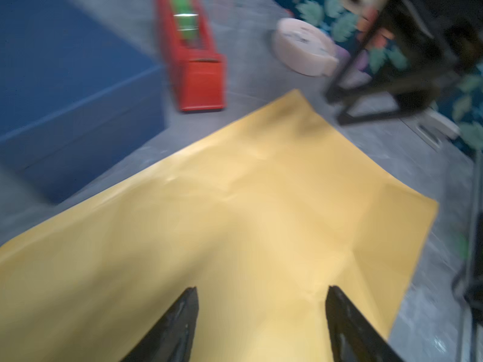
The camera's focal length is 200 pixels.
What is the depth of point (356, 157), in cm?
32.3
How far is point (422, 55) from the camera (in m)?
0.153
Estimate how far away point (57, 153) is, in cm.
15.0
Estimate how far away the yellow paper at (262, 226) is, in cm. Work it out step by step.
Physical span ≈ 44.2 cm
Edge pixels: (36, 226), (430, 226)
Span in the image = 430 - 36 = 394 px
Distance from the camera = focal length · physical span / span in the image = 200 · 44.2 / 394 = 22.4 cm
